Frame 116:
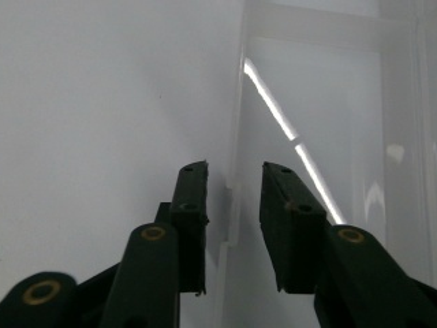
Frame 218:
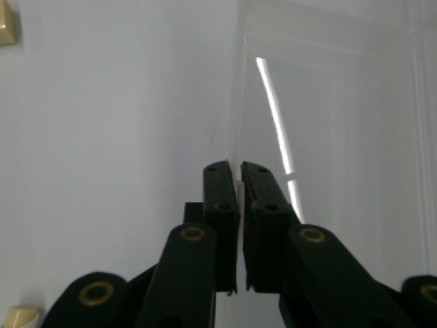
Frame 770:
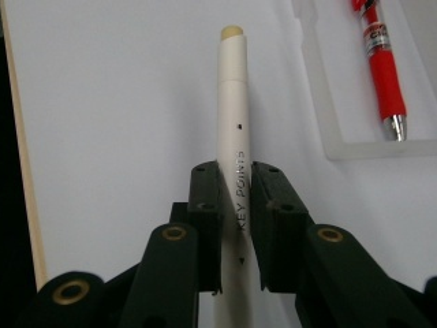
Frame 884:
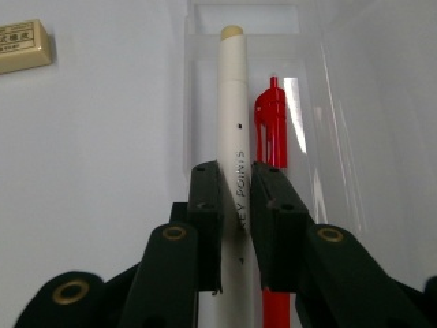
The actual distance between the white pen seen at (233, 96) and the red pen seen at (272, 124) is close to 55mm.
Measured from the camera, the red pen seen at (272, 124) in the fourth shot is 149mm away.
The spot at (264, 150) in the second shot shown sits 111mm from the camera.
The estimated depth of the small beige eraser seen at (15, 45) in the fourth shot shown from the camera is 154mm.
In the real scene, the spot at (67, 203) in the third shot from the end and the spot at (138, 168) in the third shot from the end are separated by 37mm, point to point.
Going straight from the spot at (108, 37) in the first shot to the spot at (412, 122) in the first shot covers 145mm.
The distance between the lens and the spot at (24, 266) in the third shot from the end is 128mm.
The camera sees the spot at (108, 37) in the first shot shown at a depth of 134mm.
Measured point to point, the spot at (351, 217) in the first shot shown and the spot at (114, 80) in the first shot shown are 118mm apart.
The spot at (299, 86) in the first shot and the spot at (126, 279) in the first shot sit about 114mm from each other.
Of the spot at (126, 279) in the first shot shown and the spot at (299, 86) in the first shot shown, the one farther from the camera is the spot at (299, 86) in the first shot shown.
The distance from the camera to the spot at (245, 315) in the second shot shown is 94mm.
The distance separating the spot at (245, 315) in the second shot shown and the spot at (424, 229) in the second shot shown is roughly 80mm.
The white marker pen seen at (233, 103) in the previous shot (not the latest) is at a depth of 96mm.
